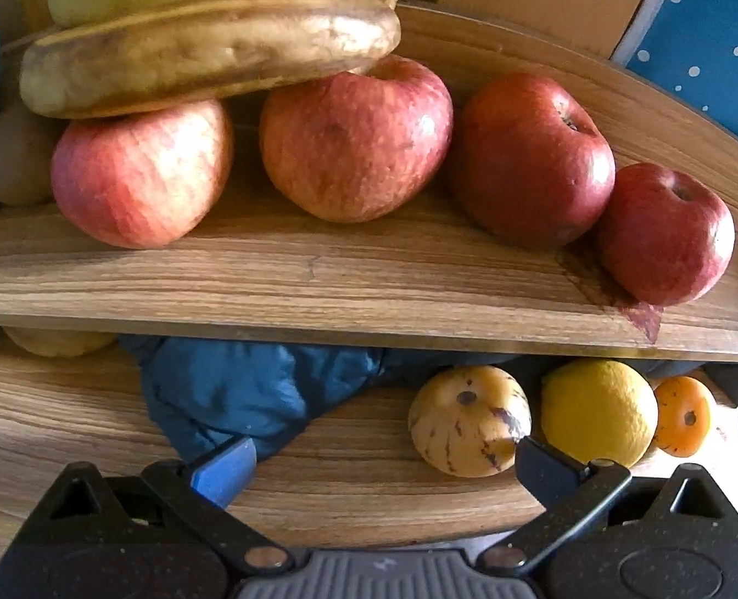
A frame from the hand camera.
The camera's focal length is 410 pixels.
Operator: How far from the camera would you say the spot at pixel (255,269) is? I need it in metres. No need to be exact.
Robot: 0.14 m
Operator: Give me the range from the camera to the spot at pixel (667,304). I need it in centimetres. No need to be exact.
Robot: 14 cm
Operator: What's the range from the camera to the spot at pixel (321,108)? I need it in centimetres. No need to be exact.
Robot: 11 cm
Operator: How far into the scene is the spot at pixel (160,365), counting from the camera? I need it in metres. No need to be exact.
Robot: 0.14 m
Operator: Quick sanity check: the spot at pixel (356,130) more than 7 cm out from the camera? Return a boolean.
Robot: true
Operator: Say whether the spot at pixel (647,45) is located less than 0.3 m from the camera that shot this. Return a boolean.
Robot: true
